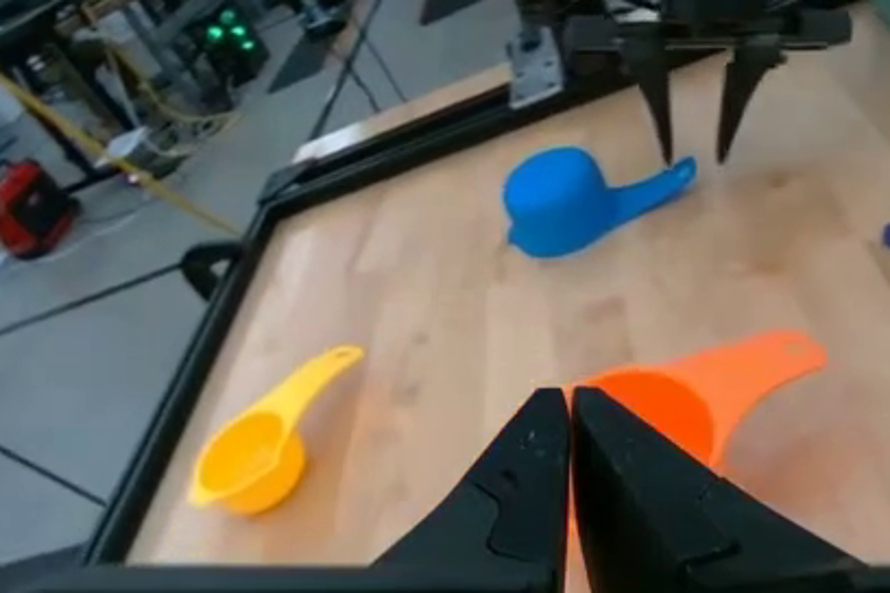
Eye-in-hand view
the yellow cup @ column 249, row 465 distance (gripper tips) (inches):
15.2
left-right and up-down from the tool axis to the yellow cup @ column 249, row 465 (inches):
left 6.8, down 7.5
